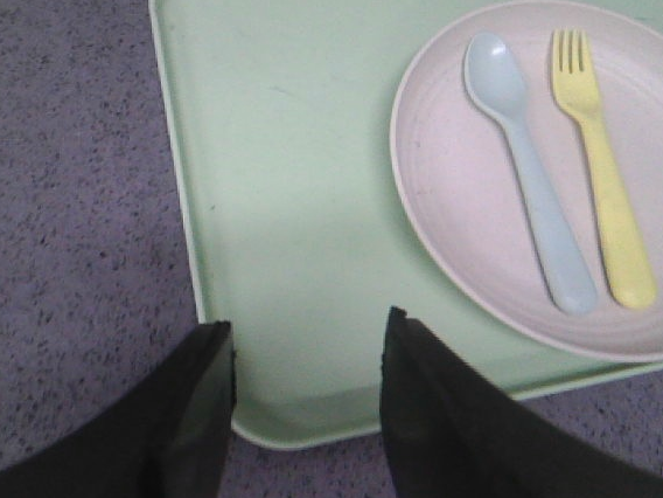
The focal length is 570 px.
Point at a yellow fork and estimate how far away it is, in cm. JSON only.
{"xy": [629, 274], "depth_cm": 28.4}
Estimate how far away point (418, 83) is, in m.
0.30
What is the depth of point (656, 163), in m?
0.31
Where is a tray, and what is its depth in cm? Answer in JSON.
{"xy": [281, 63], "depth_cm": 31.7}
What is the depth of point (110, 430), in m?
0.07
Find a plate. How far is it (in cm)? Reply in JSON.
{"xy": [455, 182], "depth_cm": 29.8}
